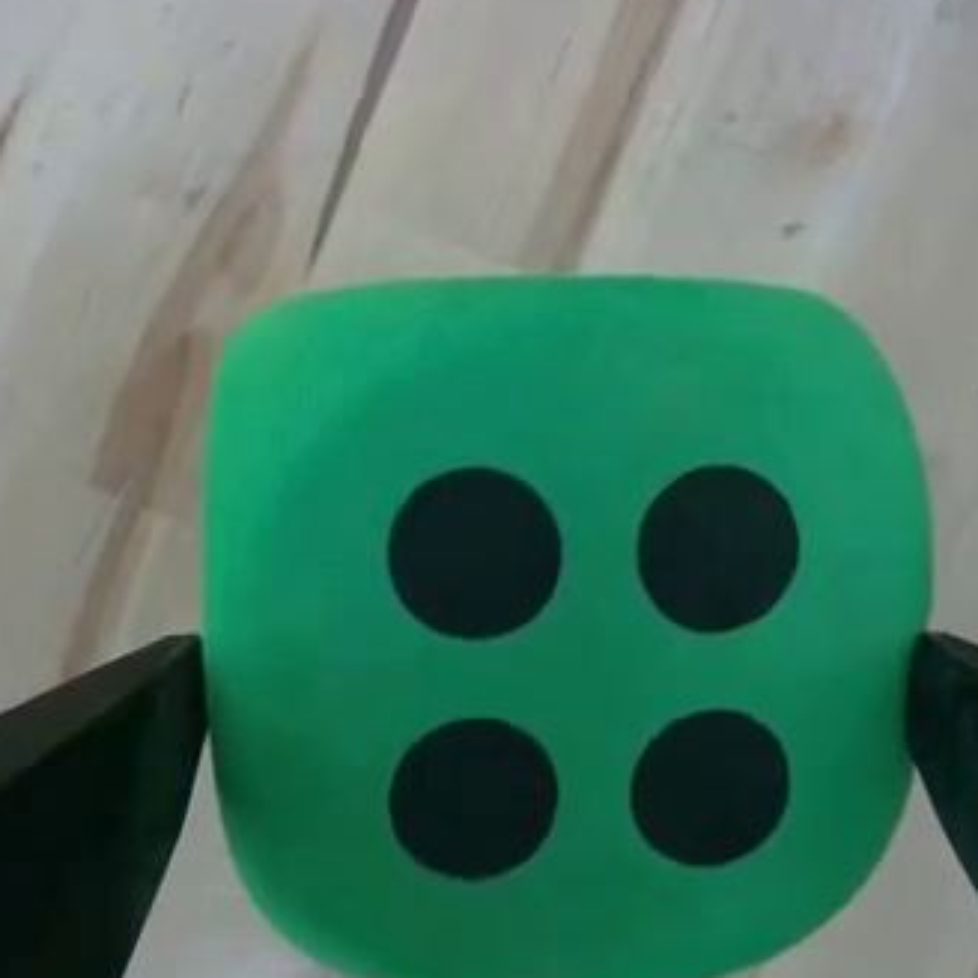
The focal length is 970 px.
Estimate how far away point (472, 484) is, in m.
0.09
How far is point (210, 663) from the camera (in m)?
0.10
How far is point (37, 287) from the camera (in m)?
0.16
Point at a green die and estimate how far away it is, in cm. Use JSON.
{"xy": [570, 556], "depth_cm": 9.5}
